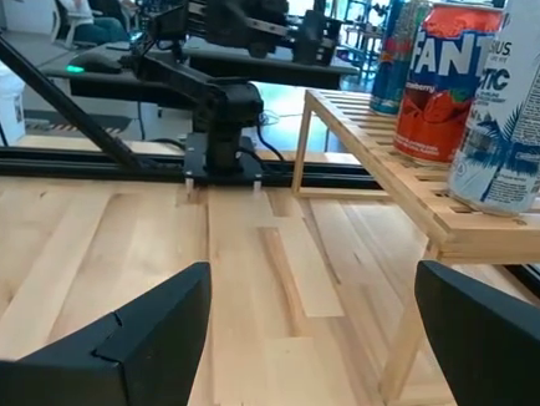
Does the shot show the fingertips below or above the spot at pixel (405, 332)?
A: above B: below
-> A
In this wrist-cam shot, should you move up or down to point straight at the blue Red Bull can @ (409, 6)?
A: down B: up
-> B
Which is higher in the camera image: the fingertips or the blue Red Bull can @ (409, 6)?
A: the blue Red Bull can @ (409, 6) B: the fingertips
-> A
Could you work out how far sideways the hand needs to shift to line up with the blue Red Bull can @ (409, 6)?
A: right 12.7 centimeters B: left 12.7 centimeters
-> A
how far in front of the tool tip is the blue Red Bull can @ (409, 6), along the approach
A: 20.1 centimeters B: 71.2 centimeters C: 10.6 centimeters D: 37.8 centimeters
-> D
